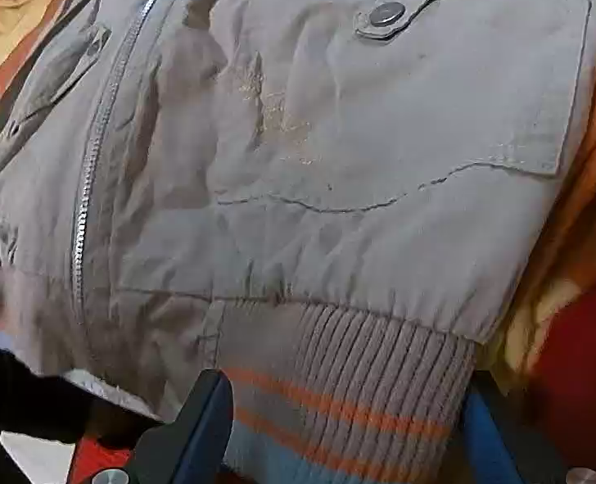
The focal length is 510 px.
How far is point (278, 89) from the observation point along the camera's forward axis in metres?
0.202

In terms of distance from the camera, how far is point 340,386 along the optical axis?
0.128m

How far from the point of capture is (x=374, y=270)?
136 mm

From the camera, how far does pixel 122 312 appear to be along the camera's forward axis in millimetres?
194

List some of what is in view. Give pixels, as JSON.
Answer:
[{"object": "hem band", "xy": [357, 410]}]

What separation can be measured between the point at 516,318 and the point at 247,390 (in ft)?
0.279

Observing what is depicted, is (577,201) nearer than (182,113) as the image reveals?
Yes

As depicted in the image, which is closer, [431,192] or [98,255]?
[431,192]

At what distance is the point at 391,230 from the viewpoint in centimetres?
13.9

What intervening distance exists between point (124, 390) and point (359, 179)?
0.449 ft

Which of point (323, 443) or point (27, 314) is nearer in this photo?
point (323, 443)

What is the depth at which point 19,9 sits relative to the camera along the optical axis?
2.115 feet

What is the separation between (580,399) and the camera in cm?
10.9

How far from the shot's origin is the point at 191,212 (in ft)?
0.636

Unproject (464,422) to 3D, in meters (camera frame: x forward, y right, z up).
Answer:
(0.113, 0.040, -0.044)

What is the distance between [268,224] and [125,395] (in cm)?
10.5

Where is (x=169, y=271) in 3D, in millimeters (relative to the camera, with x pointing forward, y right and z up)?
(189, -49, -11)

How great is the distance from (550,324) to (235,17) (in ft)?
0.615
